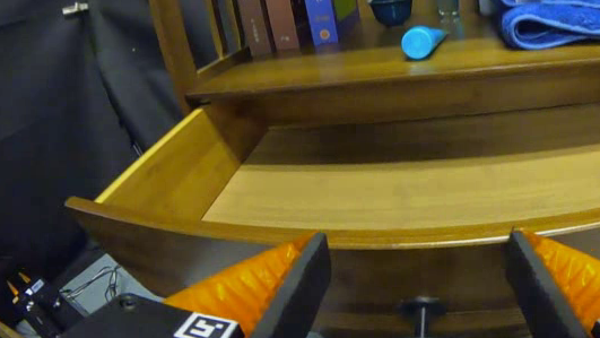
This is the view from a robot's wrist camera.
How far is pixel (x=166, y=120) from where the picture was taken? I need it in cm. Digits only. 140.7
What depth would a depth sensor at the camera report for pixel (x=364, y=152)? I need it in cm. Digits only. 45.4
please estimate depth for pixel (x=383, y=171)
I need it in cm. Digits only. 41.0
So how far away from us is pixel (x=205, y=256) in this picture? I need it in cm. Digits only. 21.5
Estimate depth: pixel (x=416, y=22). I need it in cm. Digits only. 52.5
Depth to pixel (x=419, y=279), please. I need it in cm. Digits only. 17.0
What depth would a depth sensor at the camera report for pixel (x=393, y=274)? I need it in cm. Digits only. 17.2
